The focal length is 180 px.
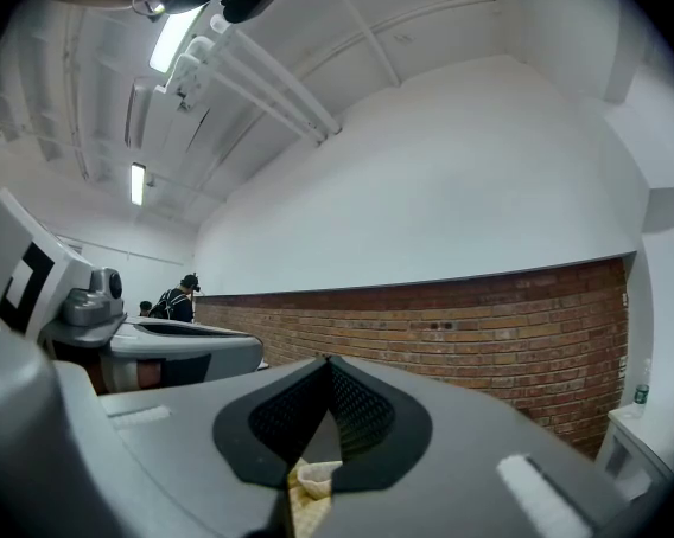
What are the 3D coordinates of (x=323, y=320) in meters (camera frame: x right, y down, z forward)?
(-0.098, 0.375, 1.267)

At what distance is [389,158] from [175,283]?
4.50 metres

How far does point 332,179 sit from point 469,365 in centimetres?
147.0

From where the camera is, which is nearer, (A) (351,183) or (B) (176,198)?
(A) (351,183)

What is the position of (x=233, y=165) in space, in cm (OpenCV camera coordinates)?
(-139.4, -141.3, 202.0)

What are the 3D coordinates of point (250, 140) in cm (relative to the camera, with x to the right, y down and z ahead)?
(-98.2, -149.4, 168.7)

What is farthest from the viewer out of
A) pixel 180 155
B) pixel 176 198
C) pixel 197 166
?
pixel 176 198

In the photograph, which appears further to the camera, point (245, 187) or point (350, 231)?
point (245, 187)

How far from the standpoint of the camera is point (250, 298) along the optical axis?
74.11 inches

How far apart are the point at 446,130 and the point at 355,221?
81.5cm

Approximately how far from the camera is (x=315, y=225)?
131.3 centimetres

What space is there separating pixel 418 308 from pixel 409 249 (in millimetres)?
325

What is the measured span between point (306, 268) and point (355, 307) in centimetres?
44.9

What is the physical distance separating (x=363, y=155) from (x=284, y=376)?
140.4cm

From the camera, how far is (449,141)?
2.700 ft

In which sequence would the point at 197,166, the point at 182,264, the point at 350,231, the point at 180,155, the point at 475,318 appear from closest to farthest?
1. the point at 475,318
2. the point at 350,231
3. the point at 180,155
4. the point at 197,166
5. the point at 182,264

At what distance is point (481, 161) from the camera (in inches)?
28.13

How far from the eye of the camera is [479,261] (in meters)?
0.69

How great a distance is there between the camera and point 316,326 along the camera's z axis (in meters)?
1.29

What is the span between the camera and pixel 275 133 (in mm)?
1635

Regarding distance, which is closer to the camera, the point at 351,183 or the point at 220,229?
the point at 351,183

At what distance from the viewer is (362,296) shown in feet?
3.69

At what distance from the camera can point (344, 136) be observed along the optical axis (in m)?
1.31
